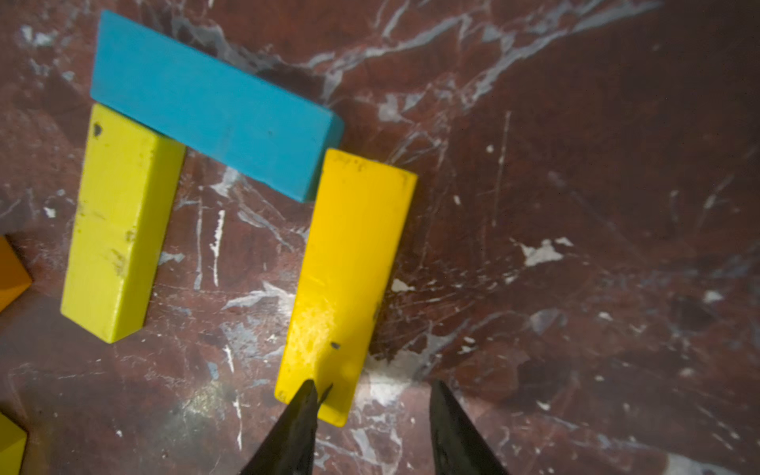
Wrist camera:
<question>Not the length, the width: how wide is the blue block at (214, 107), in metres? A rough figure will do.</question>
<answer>0.03 metres.</answer>
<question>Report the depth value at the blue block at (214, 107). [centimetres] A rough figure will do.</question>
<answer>9 centimetres.</answer>
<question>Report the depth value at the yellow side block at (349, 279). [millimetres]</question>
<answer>91 millimetres.</answer>
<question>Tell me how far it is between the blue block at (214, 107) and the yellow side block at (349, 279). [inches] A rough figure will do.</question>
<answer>3 inches.</answer>
